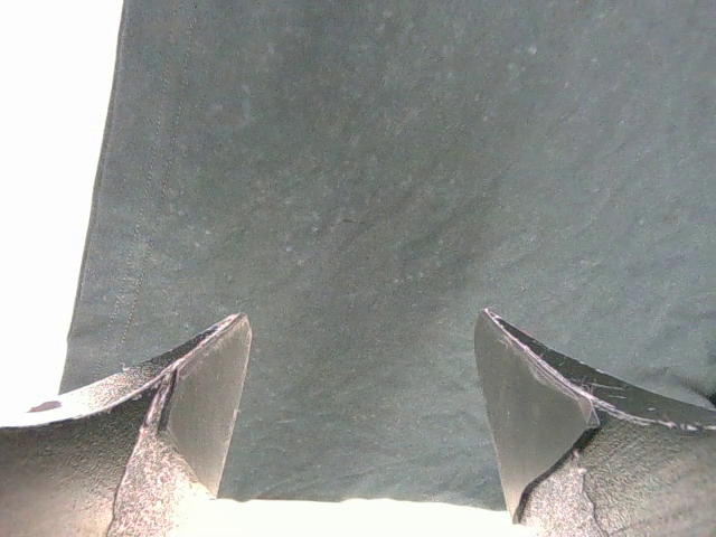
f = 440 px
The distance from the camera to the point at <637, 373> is 0.31 m.
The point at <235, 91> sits 0.18 m from the camera.
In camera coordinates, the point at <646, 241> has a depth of 0.26 m.
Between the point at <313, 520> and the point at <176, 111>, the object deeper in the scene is the point at <313, 520>.
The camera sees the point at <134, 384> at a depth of 0.09 m.
